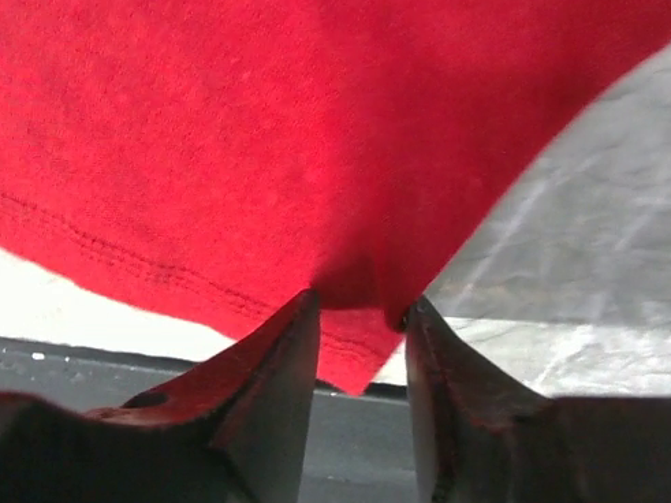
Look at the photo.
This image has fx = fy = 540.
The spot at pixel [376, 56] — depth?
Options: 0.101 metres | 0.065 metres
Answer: 0.101 metres
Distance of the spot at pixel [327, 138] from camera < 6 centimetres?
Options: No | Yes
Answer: No
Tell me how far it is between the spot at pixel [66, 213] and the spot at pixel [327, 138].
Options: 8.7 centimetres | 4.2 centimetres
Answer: 8.7 centimetres
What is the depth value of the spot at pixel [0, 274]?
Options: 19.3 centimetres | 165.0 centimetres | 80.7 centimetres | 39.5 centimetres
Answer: 19.3 centimetres
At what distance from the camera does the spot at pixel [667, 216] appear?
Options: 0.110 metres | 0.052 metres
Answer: 0.110 metres
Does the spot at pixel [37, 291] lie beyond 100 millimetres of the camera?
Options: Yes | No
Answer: Yes
